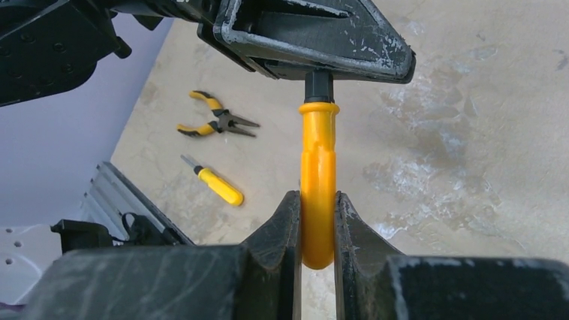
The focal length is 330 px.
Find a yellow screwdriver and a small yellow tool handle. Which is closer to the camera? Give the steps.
Yellow screwdriver: pixel (221, 188), depth ≈ 41.1 cm
Small yellow tool handle: pixel (319, 113), depth ≈ 14.0 cm
Depths: 14.0 < 41.1
Closer to the camera: small yellow tool handle
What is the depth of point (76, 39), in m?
0.181
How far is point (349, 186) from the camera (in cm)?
33.7
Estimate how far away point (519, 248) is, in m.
0.247
